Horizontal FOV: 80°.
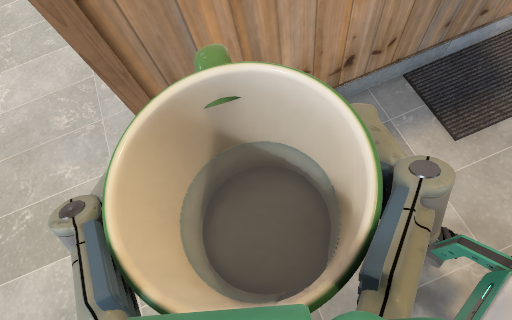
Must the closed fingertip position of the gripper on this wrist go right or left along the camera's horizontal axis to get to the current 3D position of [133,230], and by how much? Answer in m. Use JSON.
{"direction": "left", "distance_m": 0.034}

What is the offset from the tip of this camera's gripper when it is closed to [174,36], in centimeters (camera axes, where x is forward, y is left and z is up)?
(65.3, 20.6, 31.2)

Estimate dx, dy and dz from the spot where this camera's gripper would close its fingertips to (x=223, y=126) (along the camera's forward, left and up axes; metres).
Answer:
(0.001, 0.011, 0.010)

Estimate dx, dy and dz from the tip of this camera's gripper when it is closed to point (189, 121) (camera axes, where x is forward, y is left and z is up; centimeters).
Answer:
(-1.2, 2.2, 1.0)

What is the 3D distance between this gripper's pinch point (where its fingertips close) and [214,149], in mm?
20

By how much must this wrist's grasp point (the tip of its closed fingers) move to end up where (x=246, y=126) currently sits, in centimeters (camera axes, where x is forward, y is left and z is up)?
(0.5, 0.1, 1.0)

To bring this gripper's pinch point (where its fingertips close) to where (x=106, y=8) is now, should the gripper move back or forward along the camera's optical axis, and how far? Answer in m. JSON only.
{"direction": "forward", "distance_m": 0.531}

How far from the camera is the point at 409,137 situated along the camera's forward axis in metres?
1.245

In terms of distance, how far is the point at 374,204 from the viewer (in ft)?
0.249

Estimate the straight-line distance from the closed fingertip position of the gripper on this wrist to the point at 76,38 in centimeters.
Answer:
72.5

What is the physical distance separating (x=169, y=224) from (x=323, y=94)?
3.08 inches

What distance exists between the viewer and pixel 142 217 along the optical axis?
0.335 feet

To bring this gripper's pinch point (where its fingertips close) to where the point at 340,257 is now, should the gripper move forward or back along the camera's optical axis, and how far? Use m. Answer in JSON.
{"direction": "back", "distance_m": 0.043}

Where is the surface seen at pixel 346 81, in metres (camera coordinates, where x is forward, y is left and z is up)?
(1.267, -0.377, 0.327)

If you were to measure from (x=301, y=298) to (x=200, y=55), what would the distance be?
9.3 centimetres

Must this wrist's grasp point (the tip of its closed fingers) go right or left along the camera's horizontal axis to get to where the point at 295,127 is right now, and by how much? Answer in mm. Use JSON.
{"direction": "right", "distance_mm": 19}

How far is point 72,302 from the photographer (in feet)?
3.815

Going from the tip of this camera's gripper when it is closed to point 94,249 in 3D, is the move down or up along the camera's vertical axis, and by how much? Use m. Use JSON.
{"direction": "down", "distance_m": 0.028}

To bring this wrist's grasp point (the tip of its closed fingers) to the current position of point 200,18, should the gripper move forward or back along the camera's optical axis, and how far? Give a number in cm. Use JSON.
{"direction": "forward", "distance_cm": 63.7}
